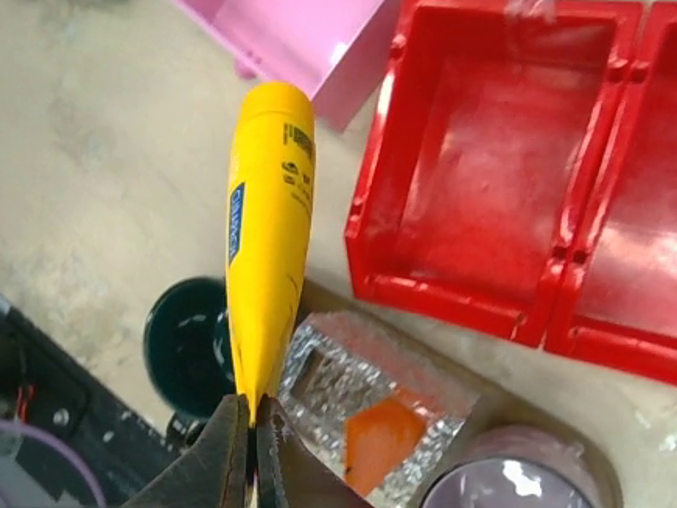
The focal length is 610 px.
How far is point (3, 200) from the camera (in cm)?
59.5
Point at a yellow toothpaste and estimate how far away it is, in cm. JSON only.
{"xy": [270, 200], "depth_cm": 17.1}
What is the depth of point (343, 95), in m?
0.396
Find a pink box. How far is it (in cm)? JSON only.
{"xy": [304, 17], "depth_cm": 44.0}
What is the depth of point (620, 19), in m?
0.291
